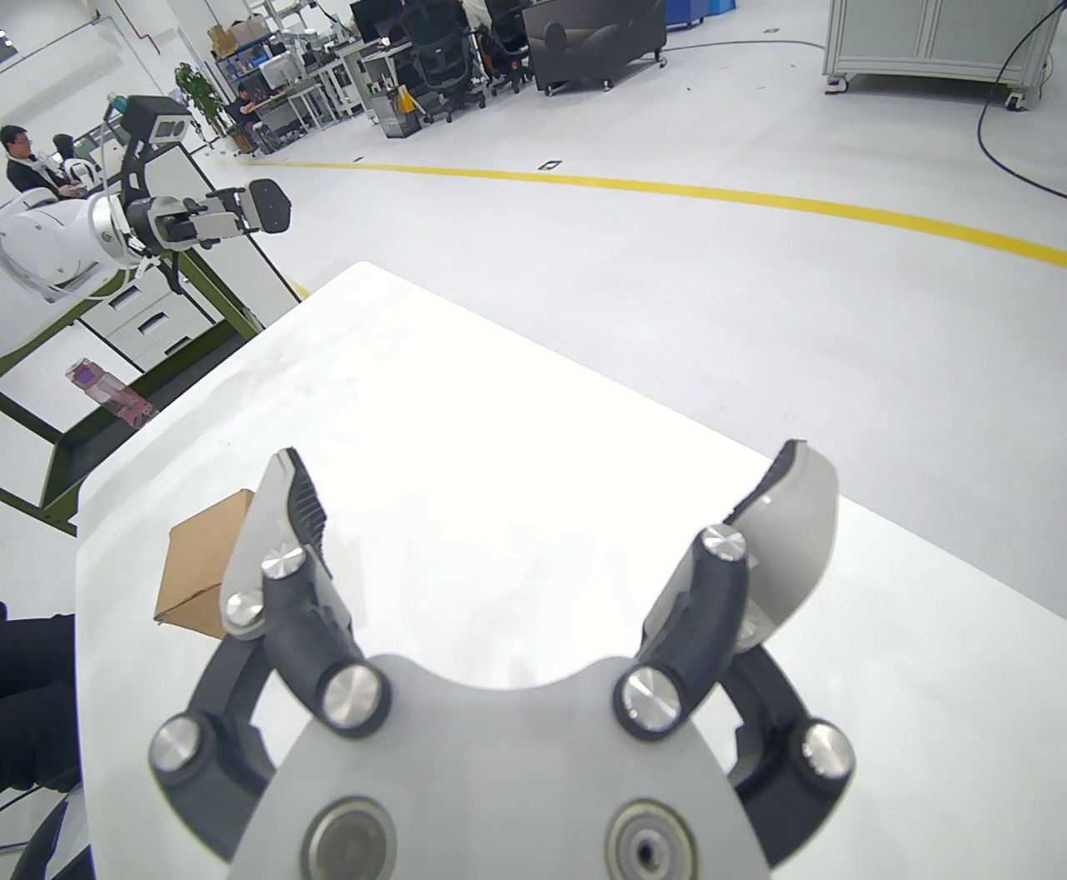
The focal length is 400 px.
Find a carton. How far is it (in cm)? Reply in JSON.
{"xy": [201, 567], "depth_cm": 28.0}
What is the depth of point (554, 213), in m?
1.937
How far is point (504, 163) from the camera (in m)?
2.477
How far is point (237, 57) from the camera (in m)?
3.443
